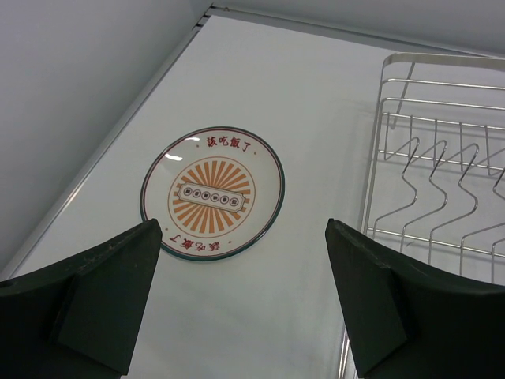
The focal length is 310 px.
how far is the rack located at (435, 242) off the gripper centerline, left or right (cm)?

Right 22.0 cm.

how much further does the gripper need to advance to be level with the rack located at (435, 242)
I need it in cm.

10.3 cm.

